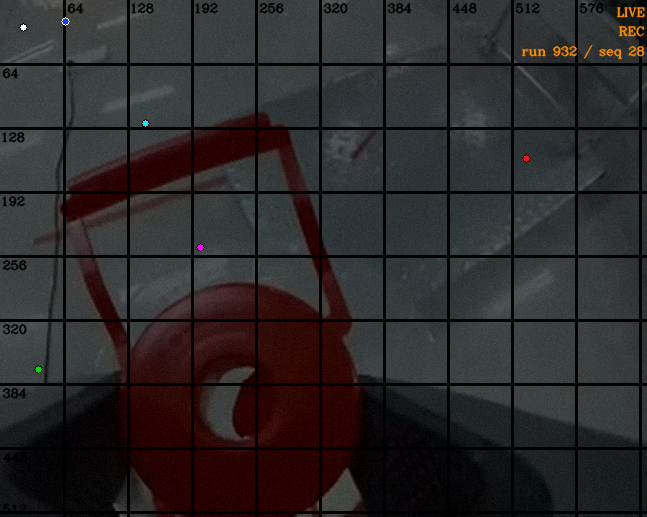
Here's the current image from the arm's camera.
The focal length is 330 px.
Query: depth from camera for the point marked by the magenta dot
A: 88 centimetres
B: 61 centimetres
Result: A
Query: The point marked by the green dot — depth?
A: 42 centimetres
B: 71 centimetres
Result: B
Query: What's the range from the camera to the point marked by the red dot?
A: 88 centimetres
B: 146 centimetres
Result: A
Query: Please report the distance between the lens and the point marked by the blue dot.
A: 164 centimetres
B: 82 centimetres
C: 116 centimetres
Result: C
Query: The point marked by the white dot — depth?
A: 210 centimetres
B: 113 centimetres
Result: B
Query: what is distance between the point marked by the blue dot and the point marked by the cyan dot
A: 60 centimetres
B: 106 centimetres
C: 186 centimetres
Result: B
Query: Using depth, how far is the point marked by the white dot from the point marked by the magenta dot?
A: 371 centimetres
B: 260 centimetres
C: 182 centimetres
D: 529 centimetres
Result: C
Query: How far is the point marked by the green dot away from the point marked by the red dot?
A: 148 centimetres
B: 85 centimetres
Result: A
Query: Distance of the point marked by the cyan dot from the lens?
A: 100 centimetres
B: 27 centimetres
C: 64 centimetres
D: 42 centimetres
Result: A
